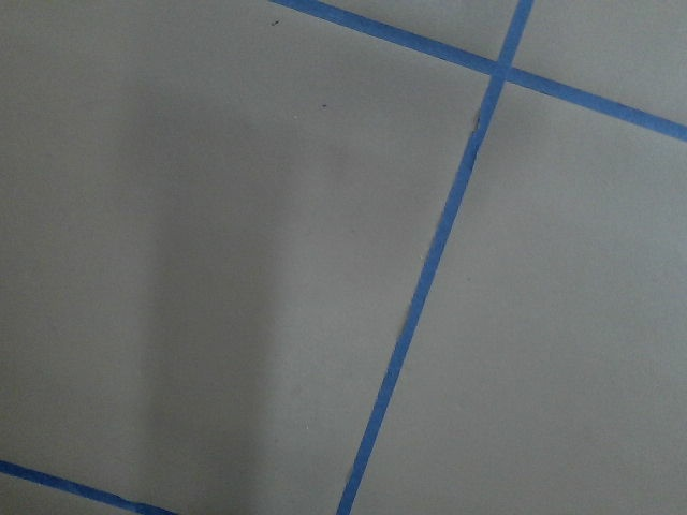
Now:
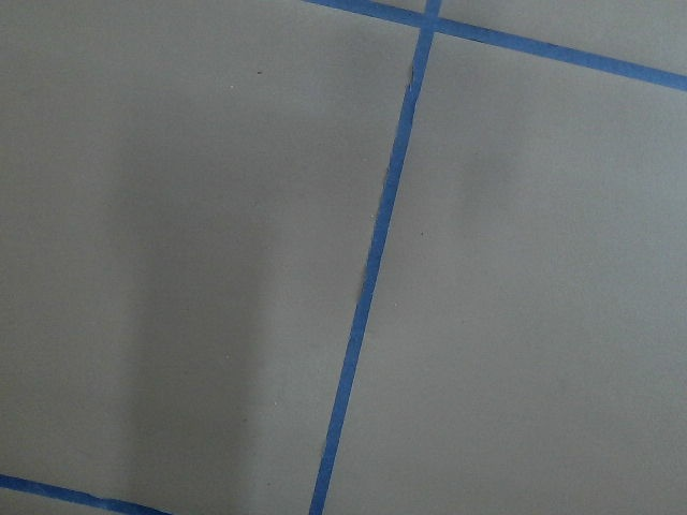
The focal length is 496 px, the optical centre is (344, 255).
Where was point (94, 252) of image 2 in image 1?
[145, 267]
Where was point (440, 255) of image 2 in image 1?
[484, 302]
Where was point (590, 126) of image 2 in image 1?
[649, 189]
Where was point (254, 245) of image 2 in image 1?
[303, 274]
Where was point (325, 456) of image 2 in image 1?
[351, 481]
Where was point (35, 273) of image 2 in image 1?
[85, 281]
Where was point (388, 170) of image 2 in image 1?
[442, 214]
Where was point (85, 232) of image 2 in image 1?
[137, 246]
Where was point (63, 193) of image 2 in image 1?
[119, 206]
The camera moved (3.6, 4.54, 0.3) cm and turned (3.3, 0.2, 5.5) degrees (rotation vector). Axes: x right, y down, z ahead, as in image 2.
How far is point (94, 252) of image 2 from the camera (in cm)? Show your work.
Same point in image 1: (145, 267)
Lens distortion: small
Without the rotation = (145, 267) rotated by (-3.3, -0.2, -5.5) degrees = (146, 315)
Shift in y = 315 - 252 = 63 px
Pixels from centre = 315 - 255 = 60 px
Depth = (focal length * move down - pixels from centre * move ahead) / shift = (496 * 4.54 - 60 * 0.3) / 63 = (2251.84 - 18) / 63 = 2233.84 / 63 = 35.5 cm
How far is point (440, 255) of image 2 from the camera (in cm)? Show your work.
Same point in image 1: (484, 302)
Lens distortion: small
Without the rotation = (484, 302) rotated by (-3.3, -0.2, -5.5) degrees = (488, 317)
Shift in y = 317 - 255 = 62 px
Pixels from centre = 317 - 255 = 62 px
Depth = (focal length * move down - pixels from centre * move ahead) / shift = (496 * 4.54 - 62 * 0.3) / 62 = (2251.84 - 18.6) / 62 = 2233.24 / 62 = 36.0 cm
